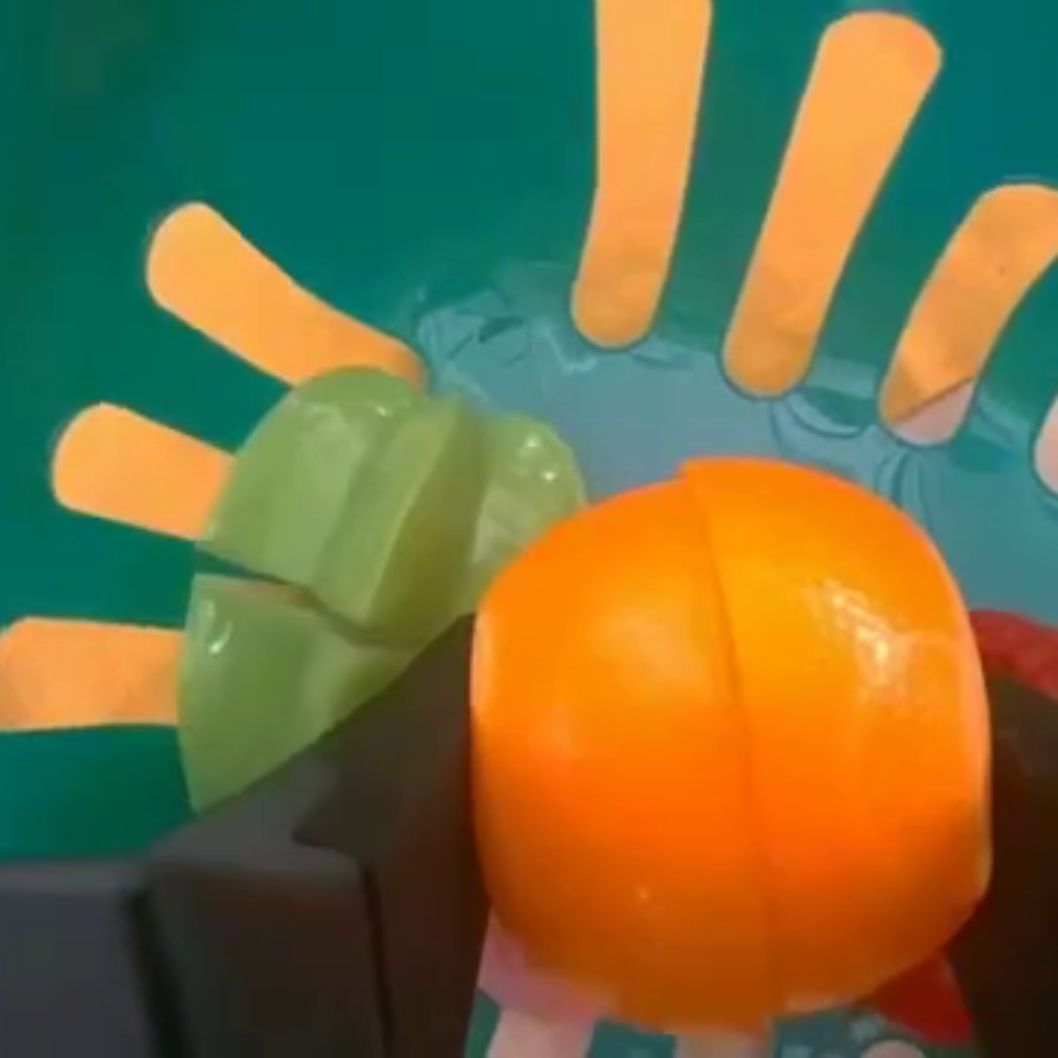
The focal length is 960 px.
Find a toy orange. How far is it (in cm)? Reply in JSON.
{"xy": [730, 724], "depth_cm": 7.3}
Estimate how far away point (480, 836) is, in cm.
8.5
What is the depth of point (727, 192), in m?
0.132
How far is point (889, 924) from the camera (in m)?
0.075
